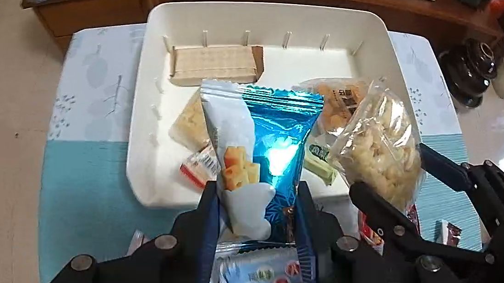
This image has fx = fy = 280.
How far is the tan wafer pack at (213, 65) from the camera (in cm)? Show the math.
True size ~ 12.8 cm
Edge pixels: (171, 66), (263, 64)
Apparent size = sqrt((263 - 171)**2 + (66 - 64)**2) = 92 px
Distance from the camera = focal length * true size / apparent size = 280 * 12.8 / 92 = 39.0 cm
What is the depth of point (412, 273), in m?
0.063
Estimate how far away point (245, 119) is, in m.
0.104
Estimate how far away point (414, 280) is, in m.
0.060
